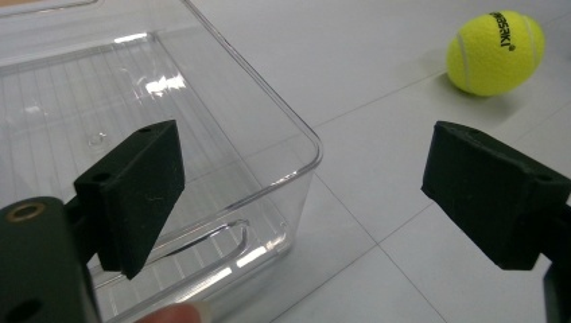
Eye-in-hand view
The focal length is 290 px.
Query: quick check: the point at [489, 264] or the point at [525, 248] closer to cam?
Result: the point at [525, 248]
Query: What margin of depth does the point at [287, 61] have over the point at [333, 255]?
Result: about 4.6 inches
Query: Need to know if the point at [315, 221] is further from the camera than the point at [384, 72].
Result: no
